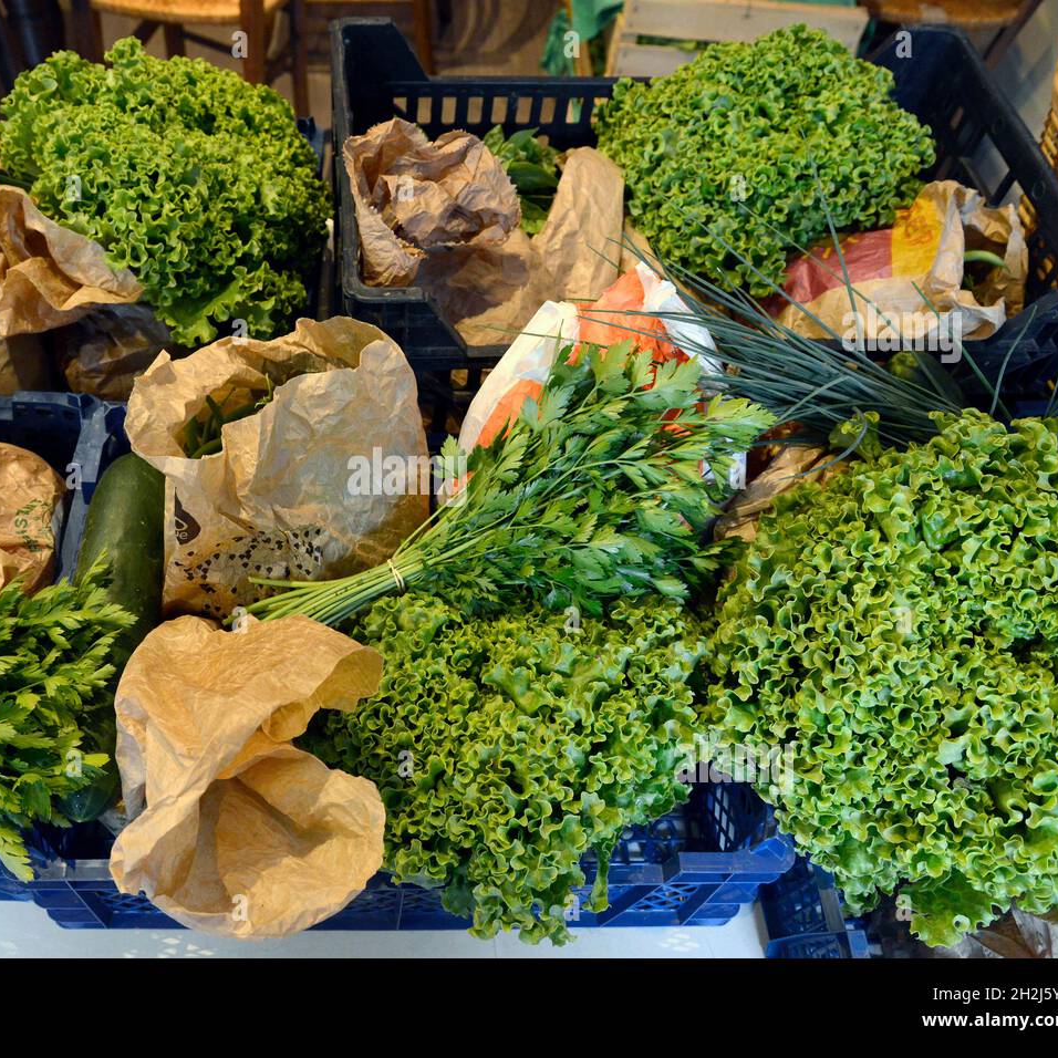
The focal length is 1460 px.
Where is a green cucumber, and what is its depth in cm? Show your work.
Pixel: (128, 589)
Opposite edges: (96, 817), (137, 456)
Size in the image = sqrt((137 - 96)^2 + (817 - 456)^2) = 363 px
True size ≈ 24.2 cm
Distance = focal length * true size / size in the image = 1460 * 24.2 / 363 = 97.3 cm
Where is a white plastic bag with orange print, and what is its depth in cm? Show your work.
Pixel: (593, 330)
Opposite edges: (464, 416), (685, 304)
Size in the image = sqrt((685 - 464)^2 + (416 - 304)^2) = 248 px
True size ≈ 16.7 cm
Distance = focal length * true size / size in the image = 1460 * 16.7 / 248 = 98.3 cm
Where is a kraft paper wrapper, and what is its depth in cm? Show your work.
Pixel: (244, 778)
Opposite edges: (232, 633), (255, 936)
Size in the image = sqrt((255 - 232)^2 + (936 - 633)^2) = 304 px
True size ≈ 17.6 cm
Distance = focal length * true size / size in the image = 1460 * 17.6 / 304 = 84.5 cm
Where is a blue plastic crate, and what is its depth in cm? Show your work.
Pixel: (639, 875)
Opposite edges: (47, 910), (789, 858)
Size in the image = sqrt((789 - 47)^2 + (910 - 858)^2) = 744 px
True size ≈ 48.8 cm
Distance = focal length * true size / size in the image = 1460 * 48.8 / 744 = 95.8 cm
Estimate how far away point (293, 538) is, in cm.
94.9
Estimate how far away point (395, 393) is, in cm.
92.2
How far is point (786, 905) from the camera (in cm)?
99.0
